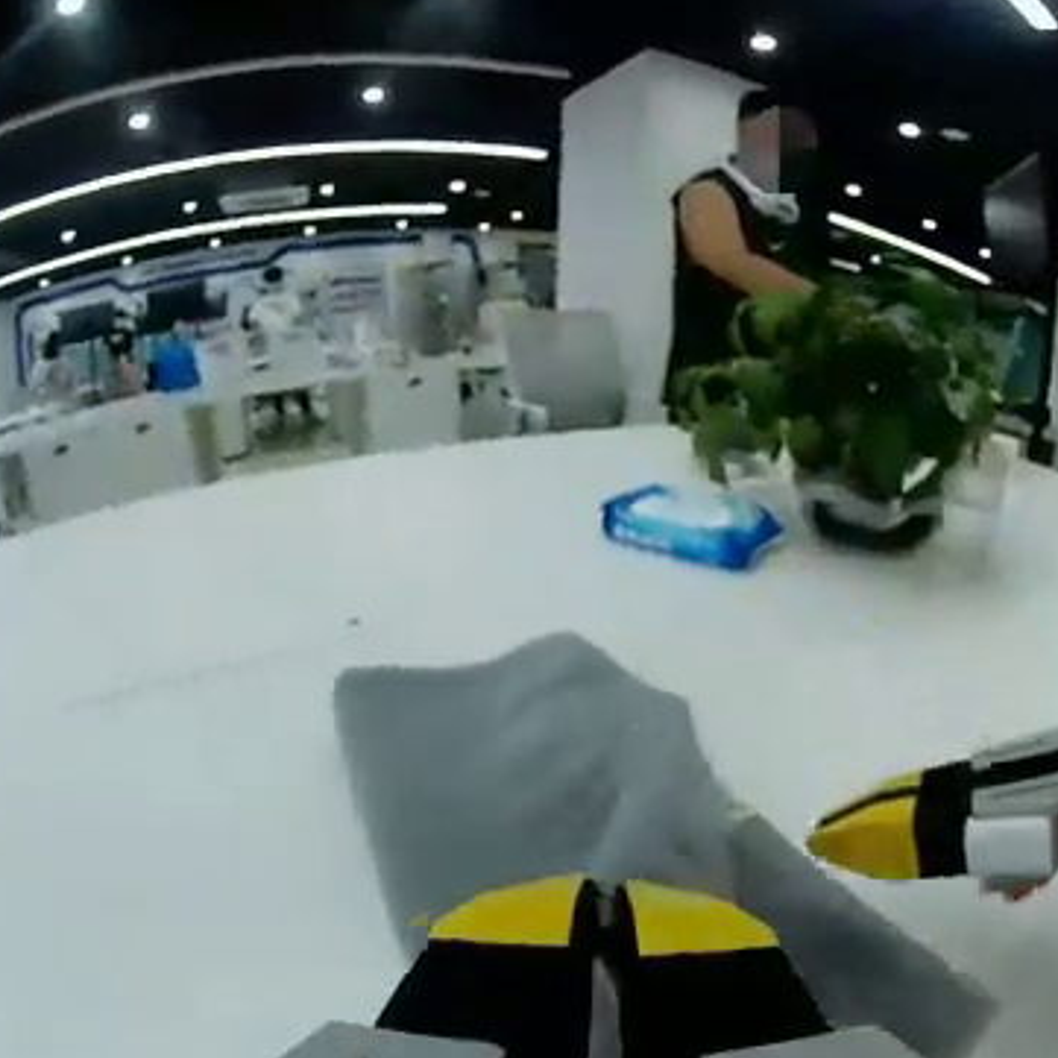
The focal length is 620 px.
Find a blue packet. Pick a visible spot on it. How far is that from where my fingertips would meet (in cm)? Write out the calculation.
Where the fingertips would meet: pixel (580, 865), depth ≈ 12.4 cm
Blue packet: pixel (707, 526), depth ≈ 58.8 cm
Forward = object depth − fingertip depth = 58.8 − 12.4 = 46.4 cm
Right of the fingertips ≈ 11.3 cm
Down from the fingertips ≈ -14.6 cm
Distance = √(forward² + right² + down²) = √(46.4² + 11.3² + (-14.6)²) = 49.9 cm
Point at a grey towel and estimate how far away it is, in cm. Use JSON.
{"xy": [531, 763], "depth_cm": 30.9}
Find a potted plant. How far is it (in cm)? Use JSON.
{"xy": [866, 379], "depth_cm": 54.5}
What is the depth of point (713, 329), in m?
1.387
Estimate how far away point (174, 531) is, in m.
0.653
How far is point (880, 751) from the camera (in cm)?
34.7
